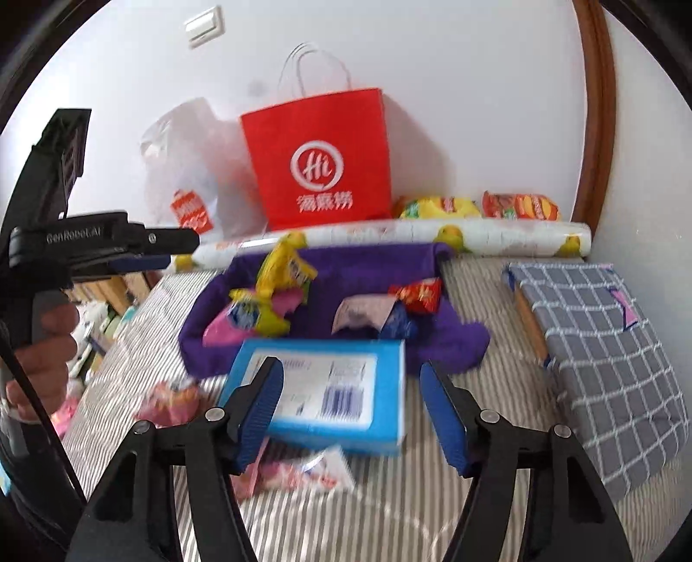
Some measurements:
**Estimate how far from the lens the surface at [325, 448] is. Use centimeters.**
Roughly 19.7 centimeters.

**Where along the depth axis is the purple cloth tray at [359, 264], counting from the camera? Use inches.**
About 16.0 inches.

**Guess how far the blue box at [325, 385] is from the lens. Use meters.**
Maybe 0.201 meters.

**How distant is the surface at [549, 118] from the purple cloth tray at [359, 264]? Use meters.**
Somewhere around 0.503 meters.

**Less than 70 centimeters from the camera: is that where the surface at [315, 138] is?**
yes

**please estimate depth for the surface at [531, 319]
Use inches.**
Roughly 10.7 inches.

